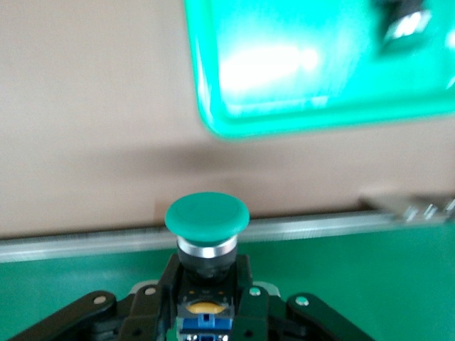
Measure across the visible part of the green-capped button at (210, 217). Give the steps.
Physical size ≈ 4.0 cm
Opposite edges: (166, 217), (249, 217)
Apparent size = 249 − 166 = 83 px
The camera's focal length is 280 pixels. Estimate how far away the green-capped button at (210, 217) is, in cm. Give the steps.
Distance from the camera = focal length × physical size ÷ apparent size = 280 × 4.0 ÷ 83 = 13.5 cm
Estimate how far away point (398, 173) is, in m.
0.263
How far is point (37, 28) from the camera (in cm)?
24.1
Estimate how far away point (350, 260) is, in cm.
20.6
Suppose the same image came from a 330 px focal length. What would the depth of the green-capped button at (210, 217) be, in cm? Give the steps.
Distance from the camera = focal length × physical size ÷ apparent size = 330 × 4.0 ÷ 83 = 15.9 cm
